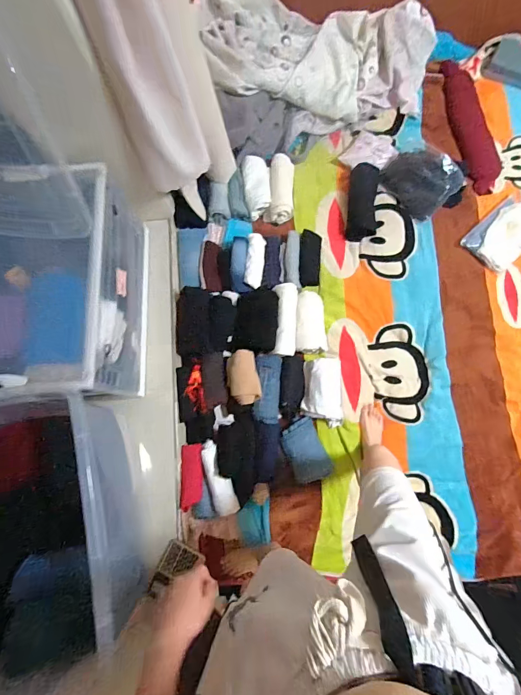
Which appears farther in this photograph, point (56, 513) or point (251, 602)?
point (56, 513)

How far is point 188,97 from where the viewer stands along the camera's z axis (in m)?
0.92

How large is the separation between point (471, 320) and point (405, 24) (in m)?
1.14

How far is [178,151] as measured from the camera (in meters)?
1.04

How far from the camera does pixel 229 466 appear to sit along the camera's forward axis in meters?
1.27

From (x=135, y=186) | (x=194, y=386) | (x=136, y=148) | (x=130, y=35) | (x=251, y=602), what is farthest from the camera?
(x=194, y=386)

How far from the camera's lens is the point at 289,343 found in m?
1.29

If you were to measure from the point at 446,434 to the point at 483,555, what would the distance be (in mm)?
399

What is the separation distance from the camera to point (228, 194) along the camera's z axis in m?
1.44

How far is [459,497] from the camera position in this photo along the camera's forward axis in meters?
1.22

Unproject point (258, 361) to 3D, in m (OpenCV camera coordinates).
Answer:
(-0.008, 0.049, 1.264)

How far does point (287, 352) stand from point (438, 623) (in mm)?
941

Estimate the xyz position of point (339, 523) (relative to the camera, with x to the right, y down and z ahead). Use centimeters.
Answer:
(27.6, 61.6, 121.9)

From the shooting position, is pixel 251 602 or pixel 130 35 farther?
pixel 130 35

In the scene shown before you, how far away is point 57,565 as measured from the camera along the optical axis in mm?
1025

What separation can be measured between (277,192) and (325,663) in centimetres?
145.4

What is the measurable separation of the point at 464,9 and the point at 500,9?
15.3cm

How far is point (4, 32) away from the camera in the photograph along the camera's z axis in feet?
2.21

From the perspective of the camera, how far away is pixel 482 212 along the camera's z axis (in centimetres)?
141.5

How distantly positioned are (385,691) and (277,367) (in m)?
0.99

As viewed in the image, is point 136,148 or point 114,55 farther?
point 136,148

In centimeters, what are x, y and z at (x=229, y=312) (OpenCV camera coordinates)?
(-11.8, -13.3, 132.7)

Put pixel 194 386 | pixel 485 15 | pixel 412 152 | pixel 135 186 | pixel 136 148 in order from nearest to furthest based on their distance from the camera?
1. pixel 136 148
2. pixel 135 186
3. pixel 194 386
4. pixel 412 152
5. pixel 485 15
